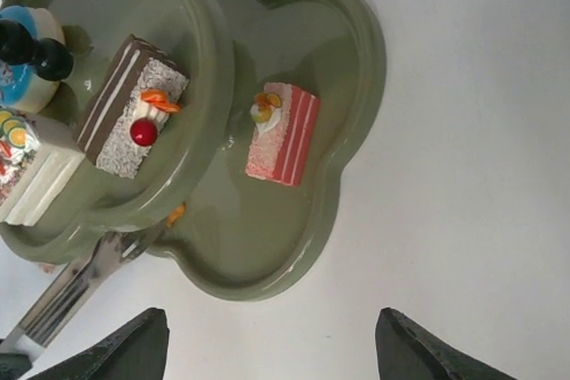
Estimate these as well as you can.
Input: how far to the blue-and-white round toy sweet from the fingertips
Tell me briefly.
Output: From the end effector fingertips to the blue-and-white round toy sweet it is 10.2 inches.
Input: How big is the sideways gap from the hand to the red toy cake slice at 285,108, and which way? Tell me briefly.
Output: Measured left/right from the fingertips, the red toy cake slice at 285,108 sits 0.3 inches right.
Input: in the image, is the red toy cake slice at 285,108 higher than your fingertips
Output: Yes.
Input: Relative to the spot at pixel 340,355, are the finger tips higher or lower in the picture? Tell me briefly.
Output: The finger tips are higher in the picture.
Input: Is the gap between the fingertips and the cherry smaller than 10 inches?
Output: Yes
